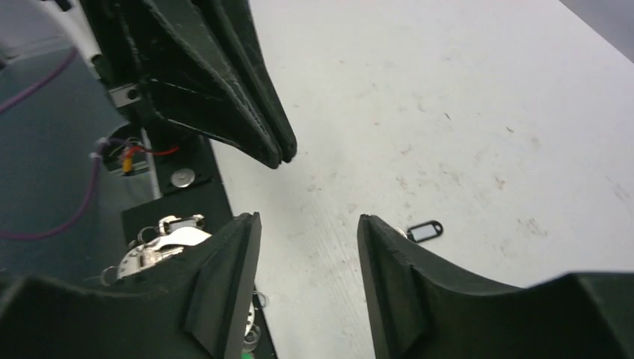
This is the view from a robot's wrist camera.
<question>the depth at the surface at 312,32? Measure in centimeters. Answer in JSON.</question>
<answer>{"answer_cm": 58.4}</answer>
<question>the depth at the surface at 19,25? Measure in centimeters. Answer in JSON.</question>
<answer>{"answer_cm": 53.9}</answer>
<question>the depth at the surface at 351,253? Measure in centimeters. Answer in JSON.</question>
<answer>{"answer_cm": 39.6}</answer>
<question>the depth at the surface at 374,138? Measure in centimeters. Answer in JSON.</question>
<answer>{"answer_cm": 47.4}</answer>
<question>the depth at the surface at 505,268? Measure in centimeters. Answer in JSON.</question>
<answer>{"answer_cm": 38.6}</answer>
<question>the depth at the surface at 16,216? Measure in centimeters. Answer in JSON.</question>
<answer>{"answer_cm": 42.0}</answer>
